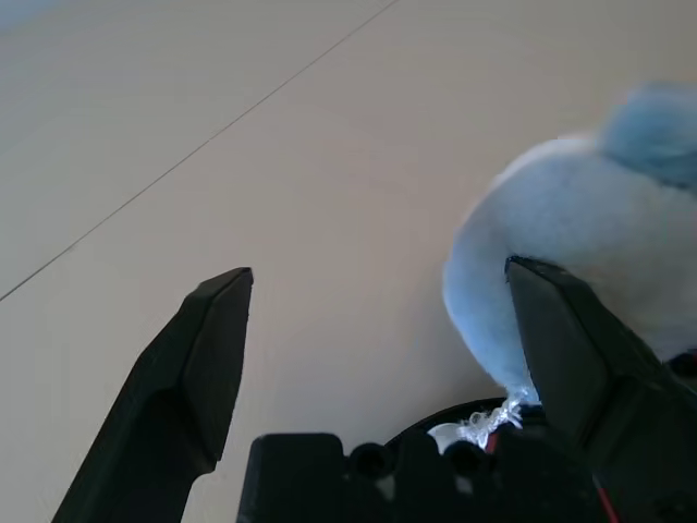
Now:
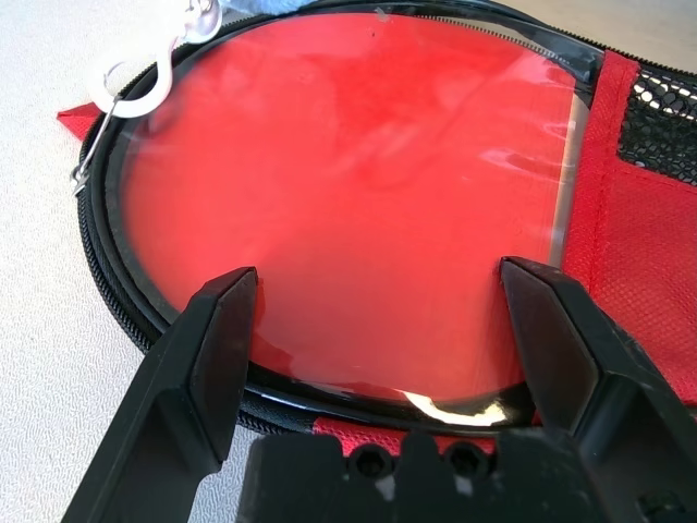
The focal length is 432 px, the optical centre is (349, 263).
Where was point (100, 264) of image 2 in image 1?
out of view
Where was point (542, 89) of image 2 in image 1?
out of view
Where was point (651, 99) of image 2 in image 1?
out of view
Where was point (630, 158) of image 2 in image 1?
out of view
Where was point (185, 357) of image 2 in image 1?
on the gripper
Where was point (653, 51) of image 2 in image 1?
out of view
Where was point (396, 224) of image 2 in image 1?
out of view
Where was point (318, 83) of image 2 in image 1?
out of view
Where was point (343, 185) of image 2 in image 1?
out of view
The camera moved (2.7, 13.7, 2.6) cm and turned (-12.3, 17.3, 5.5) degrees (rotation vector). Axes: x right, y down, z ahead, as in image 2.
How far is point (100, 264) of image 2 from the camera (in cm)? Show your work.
Match in image 1: out of view, so can't triangulate
Depth by eye ≈ 13.1 cm
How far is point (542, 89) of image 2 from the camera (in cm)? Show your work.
Match in image 1: out of view, so can't triangulate
Depth by eye ≈ 16.4 cm
